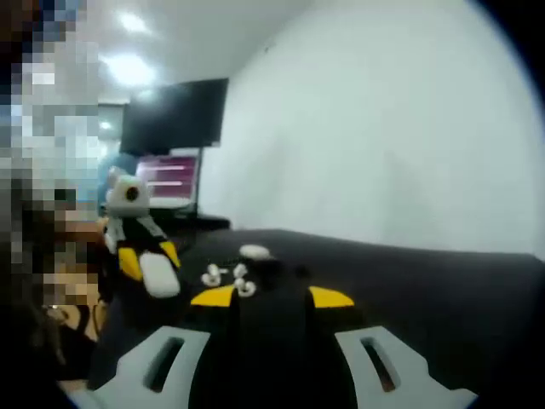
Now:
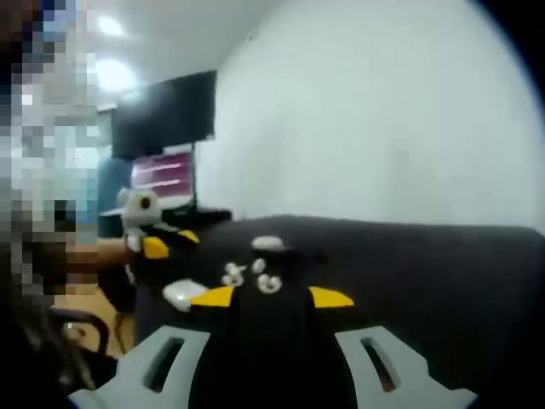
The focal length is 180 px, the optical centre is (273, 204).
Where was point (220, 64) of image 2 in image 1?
[234, 73]
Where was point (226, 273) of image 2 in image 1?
[207, 272]
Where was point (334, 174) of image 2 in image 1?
[332, 193]
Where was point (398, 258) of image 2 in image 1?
[382, 279]
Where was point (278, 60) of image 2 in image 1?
[291, 76]
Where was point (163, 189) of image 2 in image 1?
[166, 189]
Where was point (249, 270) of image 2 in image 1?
[231, 273]
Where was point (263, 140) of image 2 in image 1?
[268, 153]
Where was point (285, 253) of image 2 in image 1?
[271, 262]
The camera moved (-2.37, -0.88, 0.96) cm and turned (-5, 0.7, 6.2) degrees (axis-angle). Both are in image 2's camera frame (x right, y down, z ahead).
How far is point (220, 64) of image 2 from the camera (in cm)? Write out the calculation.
In image 1: (234, 73)
Lens distortion: too large to triangulate
Depth ≈ 148.0 cm
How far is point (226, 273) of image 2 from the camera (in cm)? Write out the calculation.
In image 1: (207, 272)
Lens distortion: too large to triangulate
Depth ≈ 26.5 cm
